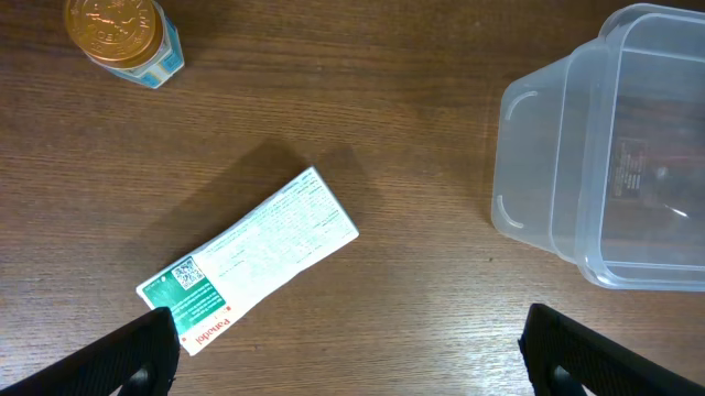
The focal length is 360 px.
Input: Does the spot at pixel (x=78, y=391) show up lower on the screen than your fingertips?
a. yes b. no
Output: a
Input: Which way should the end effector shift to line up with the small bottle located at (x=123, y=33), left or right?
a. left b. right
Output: a
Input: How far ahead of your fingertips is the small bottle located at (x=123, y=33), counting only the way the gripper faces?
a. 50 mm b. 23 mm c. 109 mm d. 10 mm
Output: c
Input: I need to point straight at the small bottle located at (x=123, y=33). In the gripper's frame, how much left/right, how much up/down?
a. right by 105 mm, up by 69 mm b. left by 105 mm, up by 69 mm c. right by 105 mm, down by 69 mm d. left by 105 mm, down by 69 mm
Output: b
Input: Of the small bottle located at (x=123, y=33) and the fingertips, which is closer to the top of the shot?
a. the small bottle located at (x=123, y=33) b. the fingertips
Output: a
